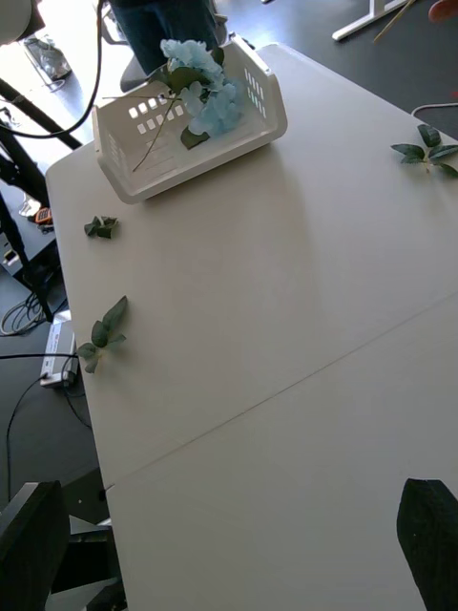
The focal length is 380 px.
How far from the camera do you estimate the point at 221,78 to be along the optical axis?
76.0 cm

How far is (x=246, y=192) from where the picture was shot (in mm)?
710

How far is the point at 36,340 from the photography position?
1.821 metres

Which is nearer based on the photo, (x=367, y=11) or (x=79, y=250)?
(x=79, y=250)

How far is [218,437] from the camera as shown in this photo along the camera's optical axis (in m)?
0.476

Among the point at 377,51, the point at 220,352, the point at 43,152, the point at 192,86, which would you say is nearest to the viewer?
the point at 220,352

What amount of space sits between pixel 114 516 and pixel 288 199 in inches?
21.90

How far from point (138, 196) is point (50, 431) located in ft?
3.932

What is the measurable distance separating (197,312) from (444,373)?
13.55 inches

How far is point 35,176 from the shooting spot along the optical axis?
1093mm

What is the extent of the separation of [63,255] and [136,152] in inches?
12.31

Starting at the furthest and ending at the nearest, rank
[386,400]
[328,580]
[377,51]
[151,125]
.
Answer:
[377,51], [151,125], [386,400], [328,580]

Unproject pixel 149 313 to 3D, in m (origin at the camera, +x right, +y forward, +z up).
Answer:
(-0.124, 0.622, -0.011)

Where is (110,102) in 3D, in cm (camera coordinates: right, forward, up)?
(-25.7, 83.9, 46.1)

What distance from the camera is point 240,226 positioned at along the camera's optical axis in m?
0.666

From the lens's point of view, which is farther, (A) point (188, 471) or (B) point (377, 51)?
(B) point (377, 51)

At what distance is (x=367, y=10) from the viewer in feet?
8.183

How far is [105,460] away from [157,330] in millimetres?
201

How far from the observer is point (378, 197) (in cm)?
60.7

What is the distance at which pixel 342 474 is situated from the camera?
1.351ft

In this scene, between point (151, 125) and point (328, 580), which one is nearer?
point (328, 580)

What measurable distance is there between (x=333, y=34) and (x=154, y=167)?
2328mm

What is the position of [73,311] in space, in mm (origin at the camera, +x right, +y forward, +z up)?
(-272, 679, -9)
